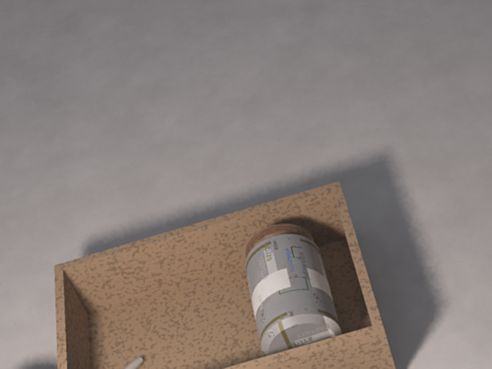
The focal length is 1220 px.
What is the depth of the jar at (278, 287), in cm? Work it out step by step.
True span ≈ 7.4 cm
Opposite edges: (251, 295), (326, 275)
Apparent span = √((326 − 251)² + (295 − 275)²) = 78 px
Distance = focal length × true span ÷ apparent span = 1220 × 7.4 ÷ 78 = 115.7 cm
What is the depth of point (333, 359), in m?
1.078
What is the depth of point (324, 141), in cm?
137.3
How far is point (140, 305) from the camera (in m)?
1.261
